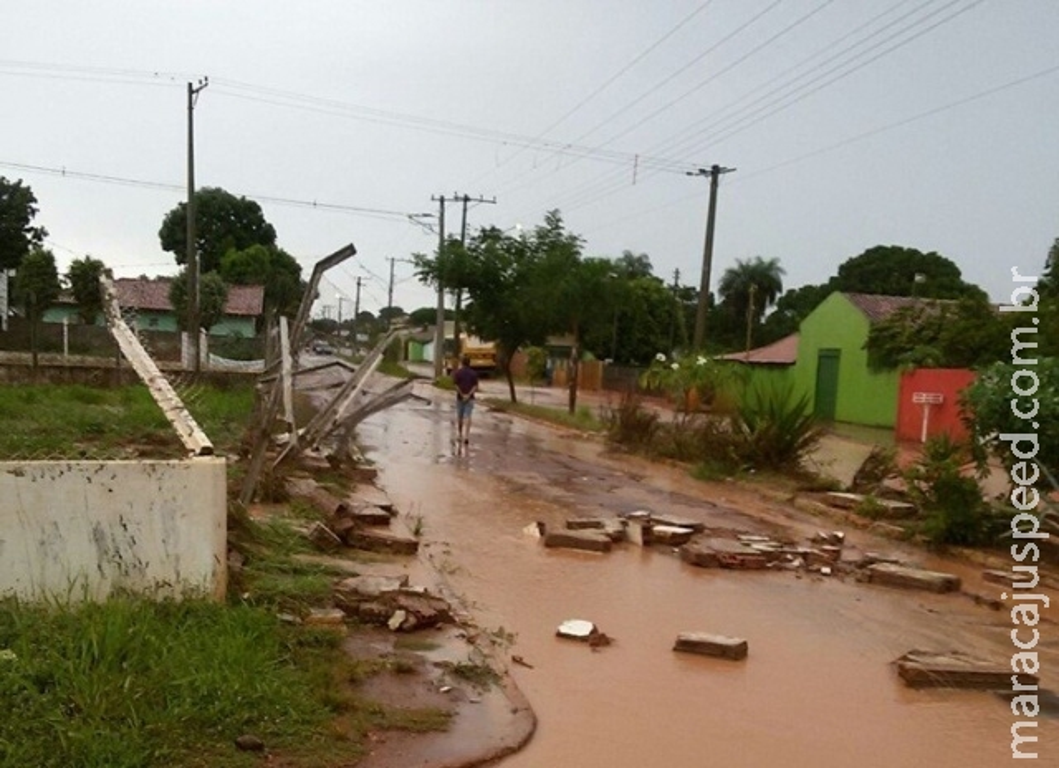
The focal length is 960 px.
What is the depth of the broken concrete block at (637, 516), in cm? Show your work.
Edge pixels: (620, 514), (651, 514)
True size ≈ 37.8 cm
Size in pixels = 651 - 620 = 31 px
Distance from the camera = focal length · true size / size in pixels = 960 · 37.8 / 31 = 1170.6 cm
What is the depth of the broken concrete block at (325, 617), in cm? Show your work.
Edge pixels: (307, 615), (345, 618)
True size ≈ 23.1 cm
Size in pixels = √((345 - 307)² + (618 - 615)²) = 38 px
Distance from the camera = focal length · true size / size in pixels = 960 · 23.1 / 38 = 583.6 cm
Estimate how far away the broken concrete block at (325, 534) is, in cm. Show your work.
Edge pixels: (310, 526), (340, 547)
True size ≈ 31.6 cm
Size in pixels = √((340 - 310)² + (547 - 526)²) = 37 px
Distance from the camera = focal length · true size / size in pixels = 960 · 31.6 / 37 = 819.9 cm
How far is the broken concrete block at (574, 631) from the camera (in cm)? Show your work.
Edge pixels: (557, 626), (596, 632)
True size ≈ 27.0 cm
Size in pixels = √((596 - 557)² + (632 - 626)²) = 39 px
Distance from the camera = focal length · true size / size in pixels = 960 · 27.0 / 39 = 664.6 cm
